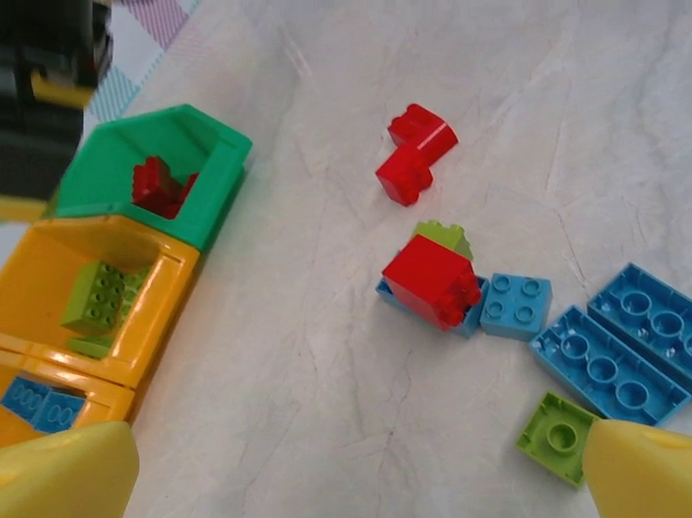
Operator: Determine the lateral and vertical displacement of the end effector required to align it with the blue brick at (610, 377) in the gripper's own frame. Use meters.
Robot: 0.119 to the right, 0.062 down
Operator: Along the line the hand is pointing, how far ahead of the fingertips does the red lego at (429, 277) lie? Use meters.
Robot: 0.144
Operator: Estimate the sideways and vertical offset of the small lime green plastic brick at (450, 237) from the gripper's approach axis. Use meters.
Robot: 0.056 to the right, 0.025 down
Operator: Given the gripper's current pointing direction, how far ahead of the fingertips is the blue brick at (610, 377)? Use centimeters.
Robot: 9.8
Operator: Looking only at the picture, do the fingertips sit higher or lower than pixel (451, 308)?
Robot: Lower.
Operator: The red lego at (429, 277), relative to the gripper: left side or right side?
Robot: right
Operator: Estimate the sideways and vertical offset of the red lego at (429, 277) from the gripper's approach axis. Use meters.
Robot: 0.038 to the right, 0.032 down
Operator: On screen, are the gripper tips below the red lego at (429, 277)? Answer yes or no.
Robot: Yes.
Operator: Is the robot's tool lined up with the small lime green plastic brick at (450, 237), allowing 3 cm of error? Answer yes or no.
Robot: No.
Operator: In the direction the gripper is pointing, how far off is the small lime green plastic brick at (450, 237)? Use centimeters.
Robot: 18.5
